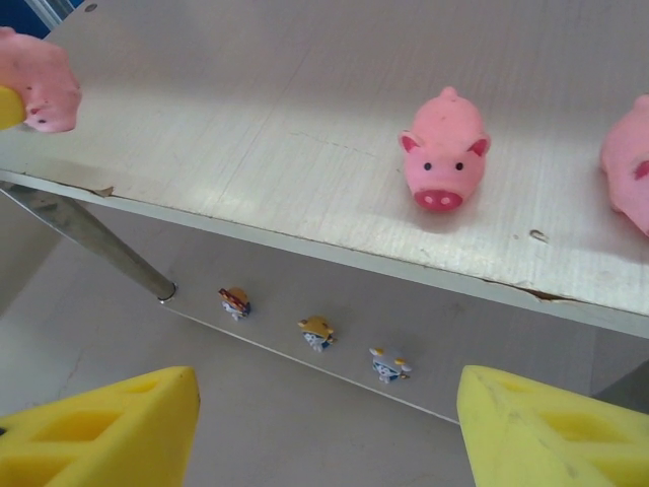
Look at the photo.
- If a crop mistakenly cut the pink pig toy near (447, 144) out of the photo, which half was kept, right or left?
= left
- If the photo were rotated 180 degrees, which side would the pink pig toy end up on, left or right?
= left
